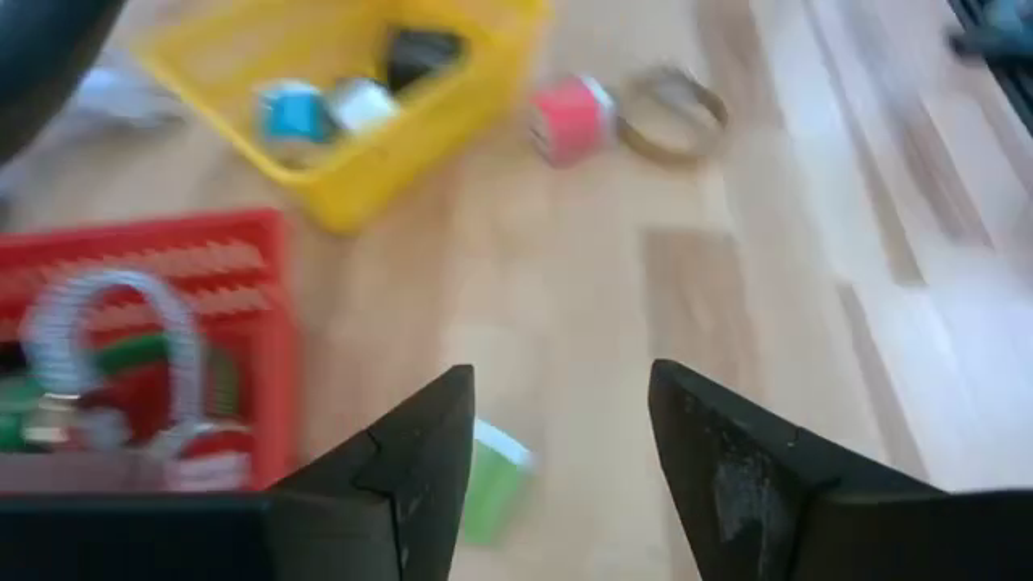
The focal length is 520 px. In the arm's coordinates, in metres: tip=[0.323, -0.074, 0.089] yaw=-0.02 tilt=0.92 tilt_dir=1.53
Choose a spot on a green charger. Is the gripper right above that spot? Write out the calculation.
Green charger: pixel (489, 473)
Where the gripper would land: (541, 493)
Error right in the picture ≈ -0.018 m
Error up in the picture ≈ 0.000 m
Picture right, in the arm's axes = (cos(yaw), sin(yaw)) = (cos(-0.02), sin(-0.02)) = (1.000, -0.020)
Picture up, in the arm's axes = (-sin(yaw), cos(yaw)) = (0.020, 1.000)
Move = error right * picture right + error up * picture up = -0.018 * (1.000, -0.020) + 0.000 * (0.020, 1.000) = (-0.018, 0.000) m
Goal = tip + move = (0.323, -0.074) + (-0.018, 0.000) = (0.305, -0.074) m
Distance to move = sqrt((-0.018)^2 + 0.000^2) = 0.018 m
Lined up (within 0.02 m)? 0.018 < 0.02, so yes
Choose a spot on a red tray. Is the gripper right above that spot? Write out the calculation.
Red tray: pixel (178, 265)
Where the gripper would land: (541, 493)
Error right in the picture ≈ -0.132 m
Error up in the picture ≈ 0.067 m
Picture right, in the arm's axes = (cos(yaw), sin(yaw)) = (cos(-0.02), sin(-0.02)) = (1.000, -0.020)
Picture up, in the arm's axes = (-sin(yaw), cos(yaw)) = (0.020, 1.000)
Move = error right * picture right + error up * picture up = -0.132 * (1.000, -0.020) + 0.067 * (0.020, 1.000) = (-0.131, 0.070) m
Goal = tip + move = (0.323, -0.074) + (-0.131, 0.070) = (0.192, -0.004) m
Distance to move = sqrt((-0.131)^2 + 0.070^2) = 0.149 m
Lined up (within 0.02 m)? 0.149 >= 0.02, so no
